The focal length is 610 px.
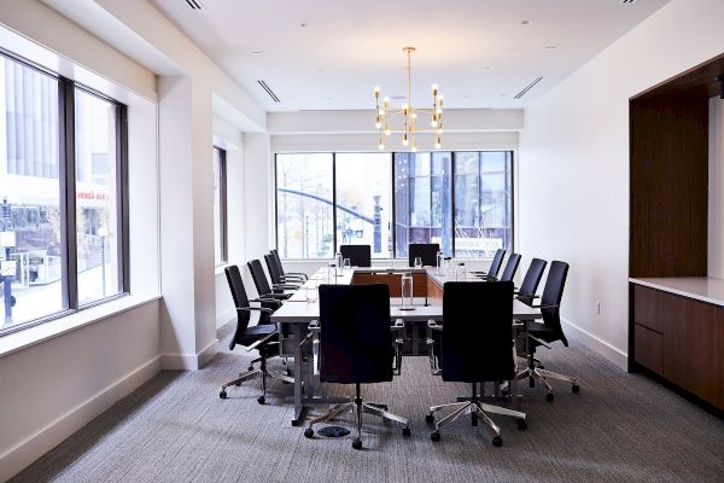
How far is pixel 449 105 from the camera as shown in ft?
30.8

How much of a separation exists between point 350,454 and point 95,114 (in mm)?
3591

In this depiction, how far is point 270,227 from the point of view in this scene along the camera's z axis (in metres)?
10.2

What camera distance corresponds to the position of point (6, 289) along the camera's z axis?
3895 mm

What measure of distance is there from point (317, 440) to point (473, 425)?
1.07 meters

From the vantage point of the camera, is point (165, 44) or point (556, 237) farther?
point (556, 237)

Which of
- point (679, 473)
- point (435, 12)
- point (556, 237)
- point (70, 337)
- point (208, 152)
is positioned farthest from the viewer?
point (556, 237)

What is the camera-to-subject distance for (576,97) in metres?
7.15

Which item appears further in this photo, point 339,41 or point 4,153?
point 339,41

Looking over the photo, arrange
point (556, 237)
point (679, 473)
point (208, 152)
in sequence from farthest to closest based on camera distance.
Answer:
point (556, 237) > point (208, 152) > point (679, 473)

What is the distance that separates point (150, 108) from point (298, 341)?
9.40 ft

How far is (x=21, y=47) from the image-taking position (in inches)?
148

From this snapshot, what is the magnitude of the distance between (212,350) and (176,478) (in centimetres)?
306

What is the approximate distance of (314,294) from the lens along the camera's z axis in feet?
16.8

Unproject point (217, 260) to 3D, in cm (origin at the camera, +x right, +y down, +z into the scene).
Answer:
(-218, 28, 923)

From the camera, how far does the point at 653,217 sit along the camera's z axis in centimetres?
548

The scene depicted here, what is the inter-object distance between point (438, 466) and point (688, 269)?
3302 millimetres

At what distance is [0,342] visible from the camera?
360cm

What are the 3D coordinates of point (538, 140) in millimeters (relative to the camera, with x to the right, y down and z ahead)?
(2580, -1471, 8906)

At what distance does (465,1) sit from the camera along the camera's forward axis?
4805mm

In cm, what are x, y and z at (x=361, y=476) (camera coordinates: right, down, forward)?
(0, 131, 340)

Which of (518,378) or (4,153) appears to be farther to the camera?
(518,378)

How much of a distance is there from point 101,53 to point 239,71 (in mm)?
2512
